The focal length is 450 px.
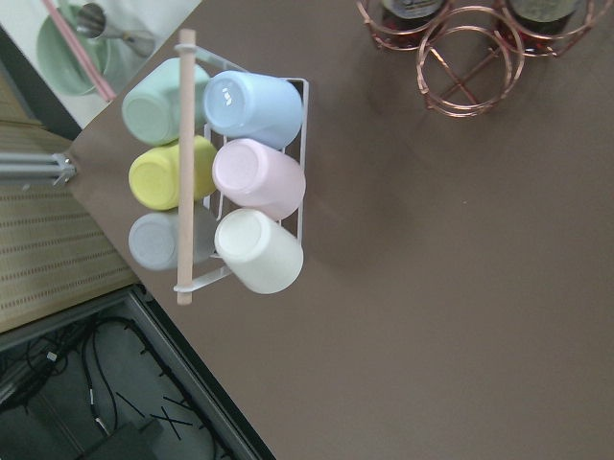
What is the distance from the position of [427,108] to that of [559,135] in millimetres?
145

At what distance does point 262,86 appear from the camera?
1.290 ft

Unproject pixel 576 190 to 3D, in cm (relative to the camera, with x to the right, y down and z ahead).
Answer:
(29.8, -4.7, 49.4)

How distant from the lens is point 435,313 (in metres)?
0.561

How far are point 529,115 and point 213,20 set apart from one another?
384mm

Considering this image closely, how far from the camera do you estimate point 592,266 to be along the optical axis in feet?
1.664

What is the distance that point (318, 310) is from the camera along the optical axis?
1.954 feet

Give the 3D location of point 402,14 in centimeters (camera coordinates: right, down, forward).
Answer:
(9.2, -21.0, 43.0)

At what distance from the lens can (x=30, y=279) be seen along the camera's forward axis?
3.200ft

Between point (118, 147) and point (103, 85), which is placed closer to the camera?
point (118, 147)

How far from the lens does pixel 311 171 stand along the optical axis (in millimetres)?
554

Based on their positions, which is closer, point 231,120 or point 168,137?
point 231,120

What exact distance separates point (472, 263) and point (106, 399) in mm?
1543

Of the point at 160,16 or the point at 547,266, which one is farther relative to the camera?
the point at 160,16

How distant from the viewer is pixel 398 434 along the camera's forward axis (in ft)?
1.996

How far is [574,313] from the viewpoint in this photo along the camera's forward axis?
522mm

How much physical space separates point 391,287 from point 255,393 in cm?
25.7

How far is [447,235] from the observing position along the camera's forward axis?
536 mm

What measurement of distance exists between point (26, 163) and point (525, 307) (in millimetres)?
693

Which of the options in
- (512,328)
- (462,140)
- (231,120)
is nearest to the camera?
(231,120)

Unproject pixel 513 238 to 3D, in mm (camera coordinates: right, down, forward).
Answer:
(240, 6, 519)

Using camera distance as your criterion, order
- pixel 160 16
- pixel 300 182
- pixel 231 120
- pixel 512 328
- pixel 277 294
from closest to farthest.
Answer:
pixel 231 120
pixel 300 182
pixel 512 328
pixel 277 294
pixel 160 16

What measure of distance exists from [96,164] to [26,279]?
49.6cm
